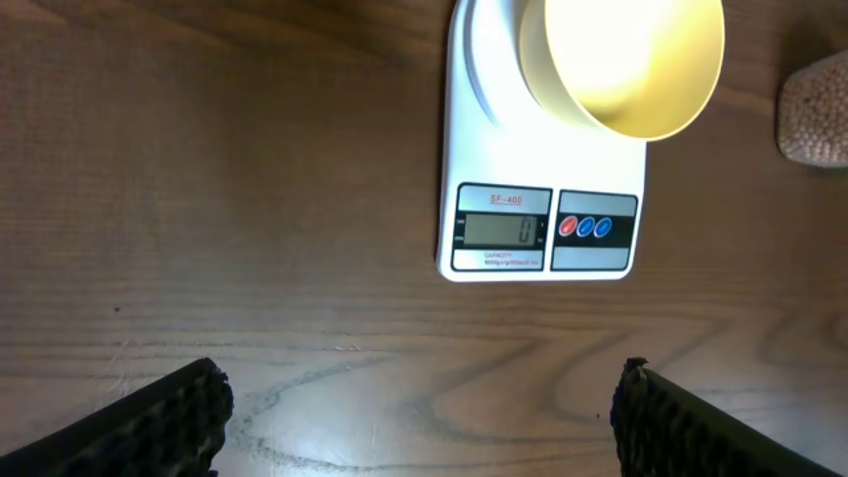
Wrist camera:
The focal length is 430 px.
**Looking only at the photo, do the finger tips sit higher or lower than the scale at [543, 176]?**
Lower

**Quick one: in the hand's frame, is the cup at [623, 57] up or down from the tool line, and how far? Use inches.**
Up 2.2 inches

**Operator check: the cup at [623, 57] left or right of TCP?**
Right

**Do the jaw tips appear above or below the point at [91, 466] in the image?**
Above

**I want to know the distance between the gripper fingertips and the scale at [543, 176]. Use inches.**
Roughly 8.3 inches

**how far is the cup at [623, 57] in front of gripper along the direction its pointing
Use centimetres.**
Roughly 22.3 centimetres

